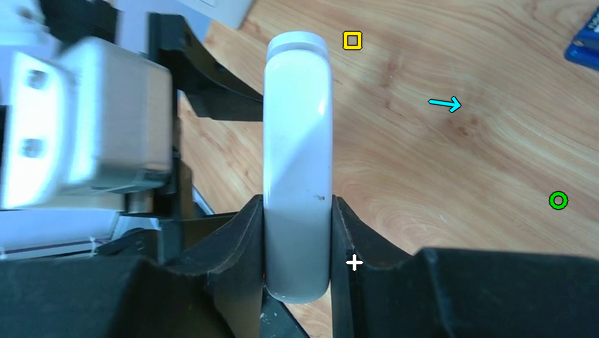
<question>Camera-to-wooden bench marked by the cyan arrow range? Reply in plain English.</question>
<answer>It's about 10.1 inches away.</answer>
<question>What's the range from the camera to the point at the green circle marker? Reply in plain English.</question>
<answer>8.4 inches or so.</answer>
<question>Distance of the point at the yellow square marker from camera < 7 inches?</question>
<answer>no</answer>
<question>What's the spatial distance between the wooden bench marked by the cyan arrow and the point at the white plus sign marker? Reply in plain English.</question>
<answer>~9.2 inches</answer>
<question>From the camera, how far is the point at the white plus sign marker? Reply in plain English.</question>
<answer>2.9 inches, roughly.</answer>
